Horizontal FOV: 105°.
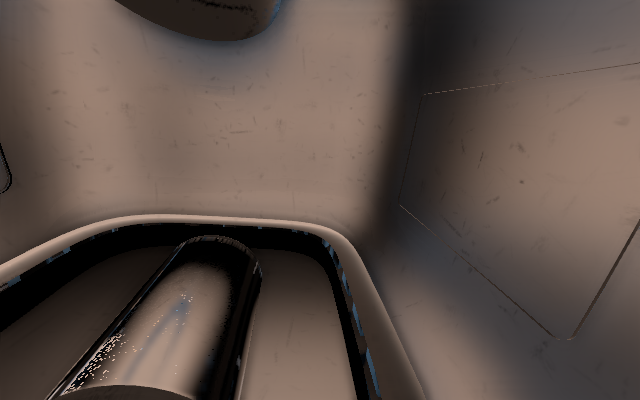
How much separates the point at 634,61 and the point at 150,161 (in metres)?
0.381

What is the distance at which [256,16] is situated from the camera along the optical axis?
9.91 inches

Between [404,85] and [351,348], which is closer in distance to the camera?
[351,348]

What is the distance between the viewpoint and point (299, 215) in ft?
1.075

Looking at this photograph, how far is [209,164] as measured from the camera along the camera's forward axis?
31.2cm

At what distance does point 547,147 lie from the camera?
0.109 metres

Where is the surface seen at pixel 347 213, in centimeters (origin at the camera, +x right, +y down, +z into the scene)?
(3.6, 1.7, 31.8)

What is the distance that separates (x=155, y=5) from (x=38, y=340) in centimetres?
29.5

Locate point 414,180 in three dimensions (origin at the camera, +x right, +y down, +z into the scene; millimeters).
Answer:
(85, -18, 222)

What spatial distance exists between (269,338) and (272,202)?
0.179m

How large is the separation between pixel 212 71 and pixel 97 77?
0.372 feet

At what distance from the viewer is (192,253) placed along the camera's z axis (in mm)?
195

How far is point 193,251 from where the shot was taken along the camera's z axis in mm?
198

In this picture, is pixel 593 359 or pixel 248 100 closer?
pixel 593 359

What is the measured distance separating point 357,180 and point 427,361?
0.205 metres

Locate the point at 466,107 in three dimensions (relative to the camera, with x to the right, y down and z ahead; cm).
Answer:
(9.6, -6.1, 16.2)

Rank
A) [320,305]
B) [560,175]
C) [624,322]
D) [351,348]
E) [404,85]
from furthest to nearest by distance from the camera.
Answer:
[404,85], [320,305], [351,348], [560,175], [624,322]

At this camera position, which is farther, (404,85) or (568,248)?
(404,85)

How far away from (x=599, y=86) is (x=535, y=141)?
2.8cm

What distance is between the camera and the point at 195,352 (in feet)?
0.408

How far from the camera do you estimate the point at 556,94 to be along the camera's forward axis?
10.7cm

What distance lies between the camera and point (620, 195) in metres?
0.084

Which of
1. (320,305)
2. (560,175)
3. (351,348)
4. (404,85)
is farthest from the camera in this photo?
(404,85)
